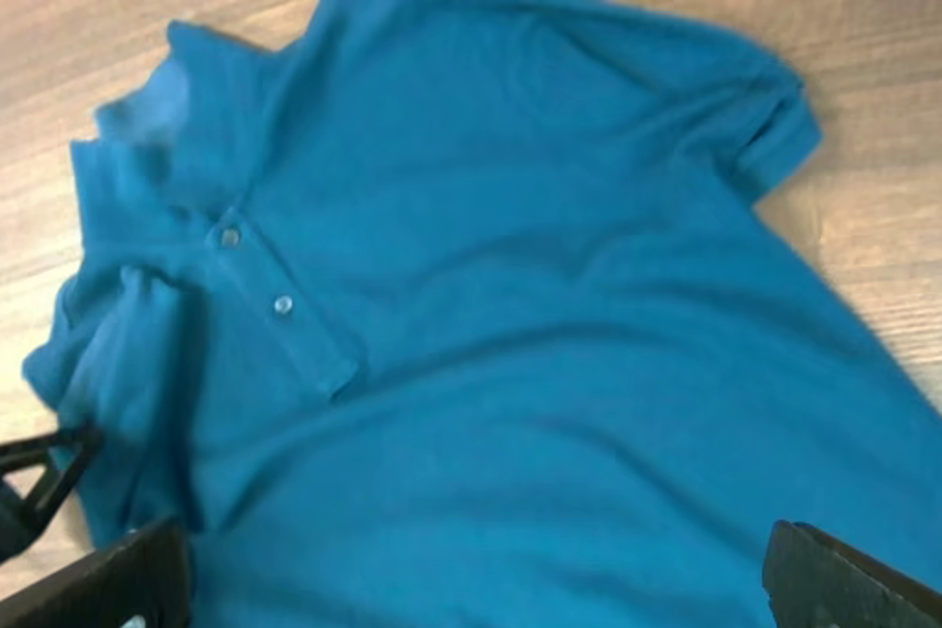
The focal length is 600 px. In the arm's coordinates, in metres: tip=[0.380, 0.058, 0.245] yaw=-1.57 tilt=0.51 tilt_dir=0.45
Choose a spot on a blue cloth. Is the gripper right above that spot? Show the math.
Blue cloth: at (458, 358)
Where the gripper would land: (600, 401)
Gap right in the image ≈ -0.085 m
Gap up in the image ≈ 0.023 m
Image right, in the arm's axes = (cos(yaw), sin(yaw)) = (cos(-1.57), sin(-1.57)) = (0.001, -1.000)
Image up, in the arm's axes = (-sin(yaw), cos(yaw)) = (1.000, 0.001)
Move = gap right × image right + gap up × image up = -0.085 × (0.001, -1.000) + 0.023 × (1.000, 0.001) = (0.023, 0.085) m
Goal = tip + move = (0.380, 0.058) + (0.023, 0.085) = (0.403, 0.143) m
Length of the move = √(0.023² + 0.085²) = 0.088 m
Lined up (within 0.02 m)? 0.088 ≥ 0.02, so no
